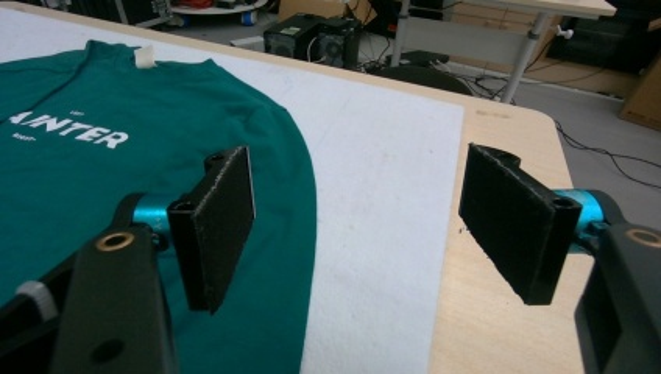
<question>Pick the nearer of the surface at (334, 70) and the shirt @ (94, 156).</question>
<answer>shirt @ (94, 156)</answer>
<question>Give me the range from the camera to the surface at (197, 287). Measure in cm. Leave out the unit.</question>
<answer>8</answer>
<question>How far off is the surface at (190, 25) from whoever took this picture? Measure in cm. Leave out the unit.</question>
<answer>260</answer>
